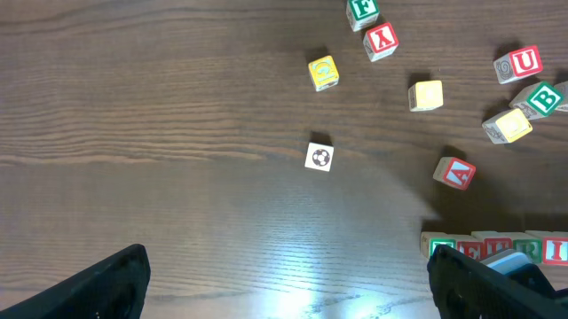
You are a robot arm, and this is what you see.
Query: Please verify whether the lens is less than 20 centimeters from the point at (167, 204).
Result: no
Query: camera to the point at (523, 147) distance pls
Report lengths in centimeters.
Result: 35.3 centimeters
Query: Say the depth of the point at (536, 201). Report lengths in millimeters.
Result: 351 millimeters
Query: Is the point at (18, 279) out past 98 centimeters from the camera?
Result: no
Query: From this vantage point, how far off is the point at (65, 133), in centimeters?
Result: 42.7 centimeters
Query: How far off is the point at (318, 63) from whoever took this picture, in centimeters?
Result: 35.1 centimeters
